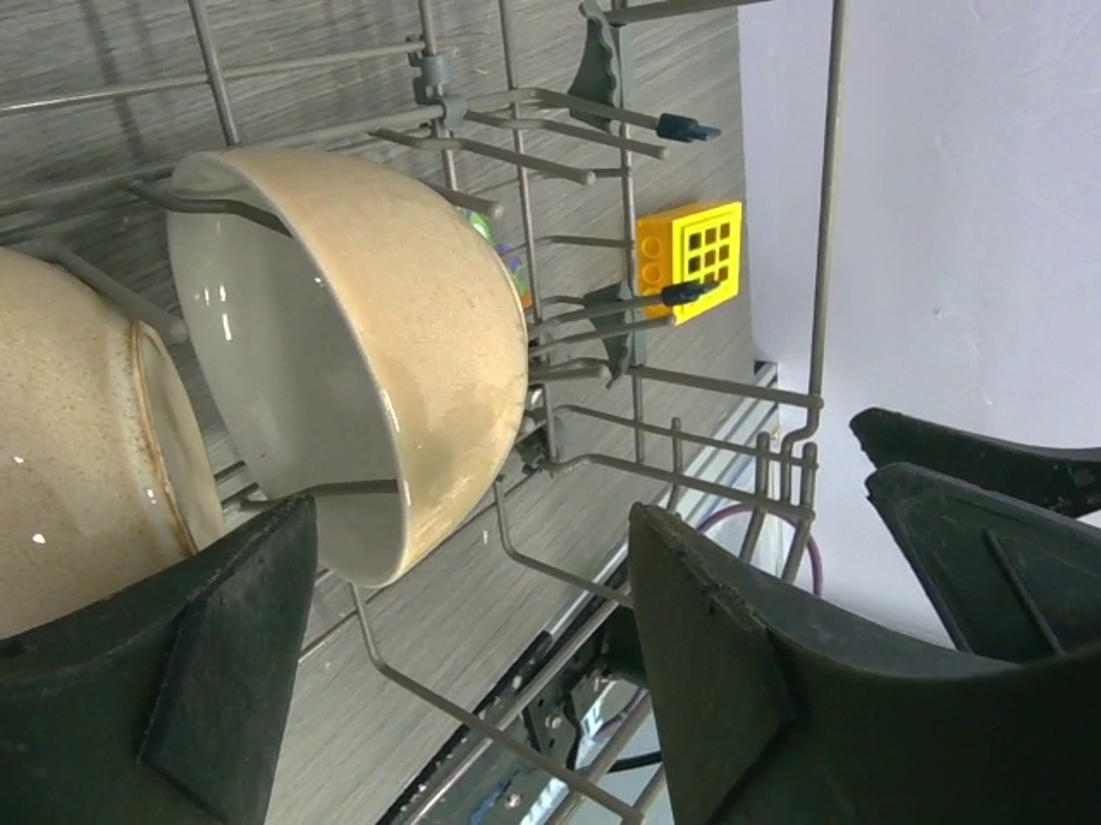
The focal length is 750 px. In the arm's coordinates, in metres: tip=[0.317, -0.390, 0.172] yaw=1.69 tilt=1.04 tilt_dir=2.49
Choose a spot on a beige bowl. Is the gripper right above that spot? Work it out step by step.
Beige bowl: at (356, 325)
Spot straight below the gripper: (415, 491)
Error right in the image ~ -0.010 m
Error up in the image ~ 0.035 m
Image right, in the arm's axes = (cos(yaw), sin(yaw)) = (cos(1.69), sin(1.69)) = (-0.119, 0.993)
Image up, in the arm's axes = (-sin(yaw), cos(yaw)) = (-0.993, -0.119)
Move = error right * image right + error up * image up = -0.010 * (-0.119, 0.993) + 0.035 * (-0.993, -0.119) = (-0.034, -0.014) m
New position = tip + move = (0.317, -0.390) + (-0.034, -0.014) = (0.283, -0.404) m
Length of the move = sqrt((-0.034)**2 + (-0.014)**2) = 0.037 m
Lined up (within 0.02 m)? 0.037 >= 0.02, so no
